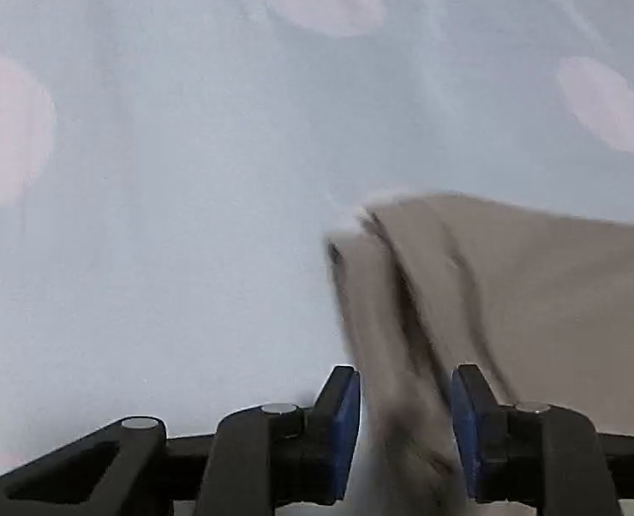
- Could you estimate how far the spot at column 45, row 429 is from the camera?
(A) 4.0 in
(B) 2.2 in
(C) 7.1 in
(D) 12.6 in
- C
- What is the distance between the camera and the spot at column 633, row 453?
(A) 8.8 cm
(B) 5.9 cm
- A
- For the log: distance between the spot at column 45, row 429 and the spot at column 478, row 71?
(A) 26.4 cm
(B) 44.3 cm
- A
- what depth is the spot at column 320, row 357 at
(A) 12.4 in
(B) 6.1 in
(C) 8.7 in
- C
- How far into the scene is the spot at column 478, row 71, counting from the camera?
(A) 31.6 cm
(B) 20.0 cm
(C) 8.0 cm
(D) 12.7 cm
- A
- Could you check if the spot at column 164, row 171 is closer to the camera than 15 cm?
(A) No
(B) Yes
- A
